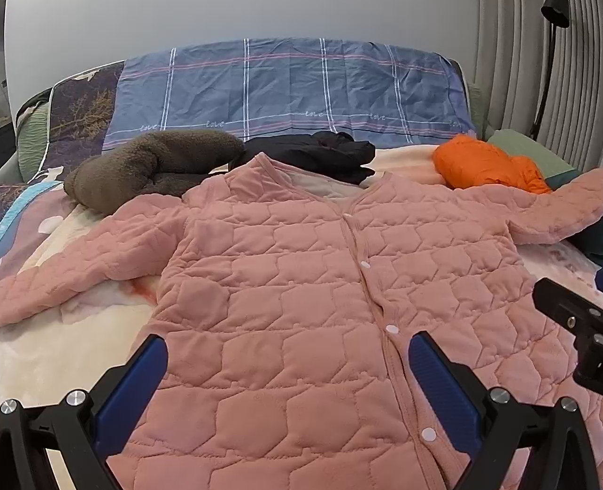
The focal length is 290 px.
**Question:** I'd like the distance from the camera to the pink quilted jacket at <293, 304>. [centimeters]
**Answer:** 26.4 centimeters.

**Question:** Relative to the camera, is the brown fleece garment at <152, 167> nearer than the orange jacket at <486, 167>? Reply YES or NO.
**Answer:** YES.

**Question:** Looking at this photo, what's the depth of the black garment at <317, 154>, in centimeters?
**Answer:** 45.9 centimeters.

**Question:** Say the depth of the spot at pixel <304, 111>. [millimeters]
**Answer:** 991 millimeters.

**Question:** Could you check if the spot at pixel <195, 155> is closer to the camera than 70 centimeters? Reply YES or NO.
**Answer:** YES.

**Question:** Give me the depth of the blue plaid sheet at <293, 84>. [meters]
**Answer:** 0.984 meters.

